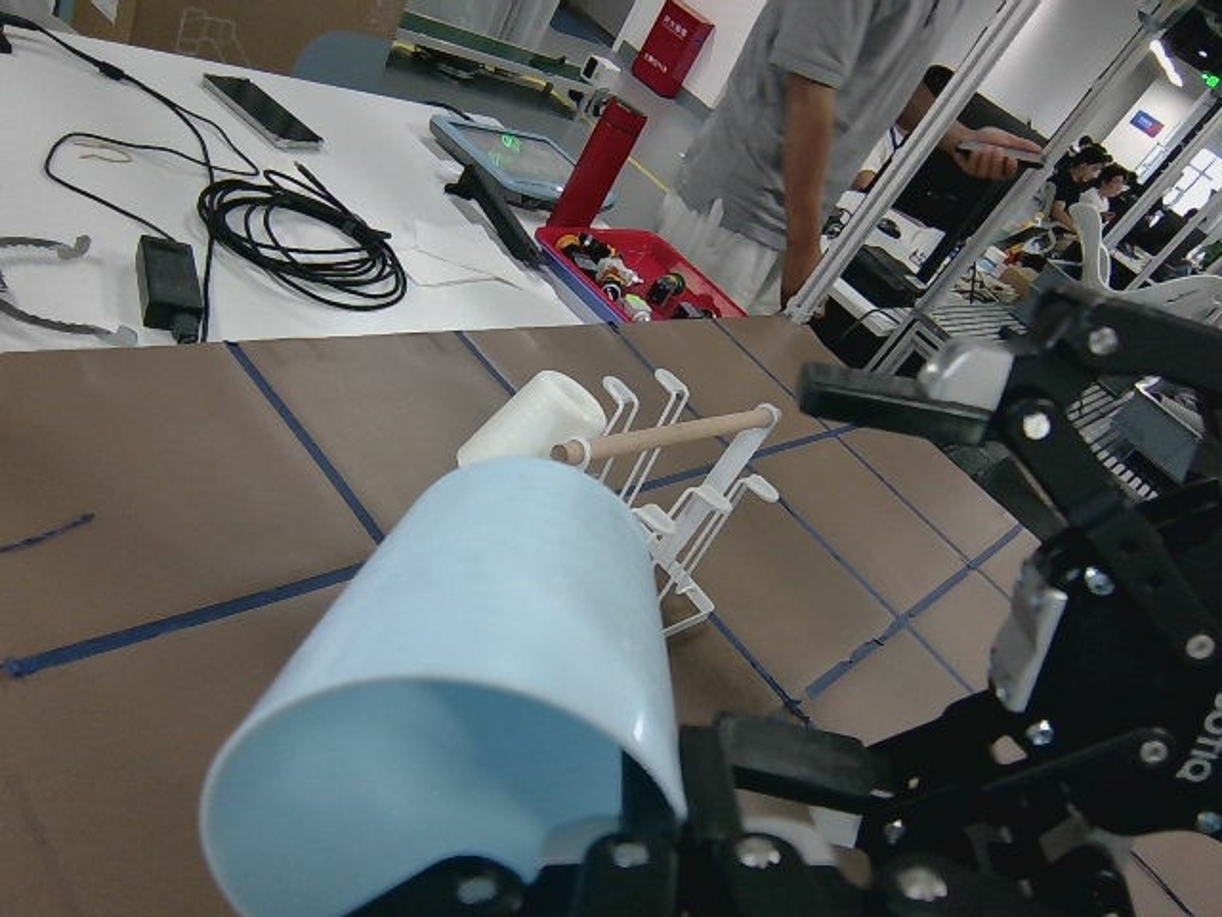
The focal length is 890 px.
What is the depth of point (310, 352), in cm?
73.9
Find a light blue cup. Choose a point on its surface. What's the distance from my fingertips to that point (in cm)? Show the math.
Where the fingertips would meet: at (684, 779), depth ≈ 16.0 cm
Light blue cup: at (455, 715), depth ≈ 17.1 cm
Ahead = object depth − fingertip depth = 17.1 − 16.0 = 1.1 cm
Right of the fingertips ≈ -4.3 cm
Down from the fingertips ≈ -0.8 cm
Total distance = √(ahead² + right² + down²) = √(1.1² + (-4.3)² + (-0.8)²) = 4.5 cm
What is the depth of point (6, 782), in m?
0.398
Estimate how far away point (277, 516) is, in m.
0.592
